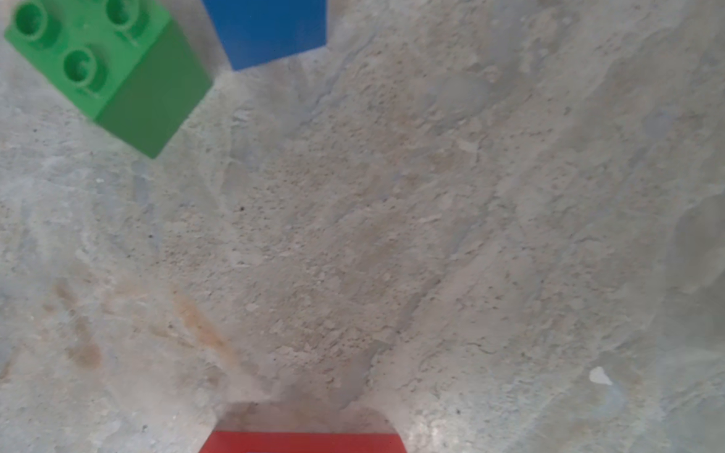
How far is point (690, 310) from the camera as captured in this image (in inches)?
5.67

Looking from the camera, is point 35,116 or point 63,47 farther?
point 35,116

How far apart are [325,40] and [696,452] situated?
0.166 m

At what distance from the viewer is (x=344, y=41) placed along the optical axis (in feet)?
0.446

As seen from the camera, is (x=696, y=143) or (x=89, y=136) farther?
(x=696, y=143)

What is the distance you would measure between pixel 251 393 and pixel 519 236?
96 millimetres

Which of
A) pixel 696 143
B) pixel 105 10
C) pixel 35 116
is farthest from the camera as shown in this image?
pixel 696 143

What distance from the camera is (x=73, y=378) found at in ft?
0.394

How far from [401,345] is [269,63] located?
0.093 metres

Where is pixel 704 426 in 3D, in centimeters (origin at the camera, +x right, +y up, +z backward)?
(10.4, -5.9, -14.3)

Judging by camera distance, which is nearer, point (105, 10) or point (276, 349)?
point (105, 10)

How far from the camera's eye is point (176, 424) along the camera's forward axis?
0.405 feet

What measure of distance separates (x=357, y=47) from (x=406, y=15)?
0.017m

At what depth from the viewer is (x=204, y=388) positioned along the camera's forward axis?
4.93 inches

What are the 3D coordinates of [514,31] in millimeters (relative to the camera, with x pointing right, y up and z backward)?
(44, 55, -142)

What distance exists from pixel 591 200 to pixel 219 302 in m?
0.120

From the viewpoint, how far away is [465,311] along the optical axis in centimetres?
13.6

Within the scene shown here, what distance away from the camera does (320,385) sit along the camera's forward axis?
0.130m

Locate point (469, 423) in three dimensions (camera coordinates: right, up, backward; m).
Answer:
(0.033, -0.059, -0.135)

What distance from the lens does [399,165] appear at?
0.136m

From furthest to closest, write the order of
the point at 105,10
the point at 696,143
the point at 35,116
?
the point at 696,143, the point at 35,116, the point at 105,10

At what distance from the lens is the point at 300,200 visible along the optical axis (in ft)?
0.433

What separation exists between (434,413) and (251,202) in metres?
0.086
